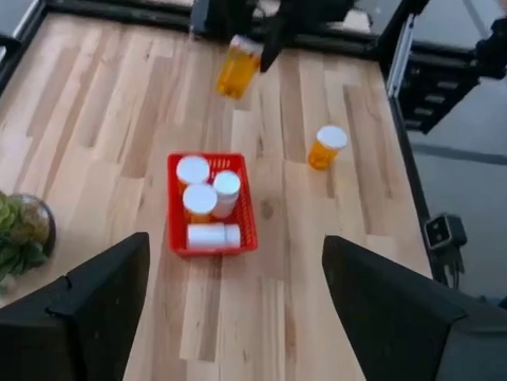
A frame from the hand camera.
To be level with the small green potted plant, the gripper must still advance 24.2 centimetres.
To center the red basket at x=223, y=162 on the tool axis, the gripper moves 0.8 centimetres right and 7.4 centimetres down.
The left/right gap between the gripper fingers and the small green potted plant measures 23.2 centimetres left.
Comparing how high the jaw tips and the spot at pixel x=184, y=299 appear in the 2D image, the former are higher.
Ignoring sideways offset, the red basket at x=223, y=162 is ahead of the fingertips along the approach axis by 39.8 centimetres.
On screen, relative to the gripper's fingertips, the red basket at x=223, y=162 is higher.
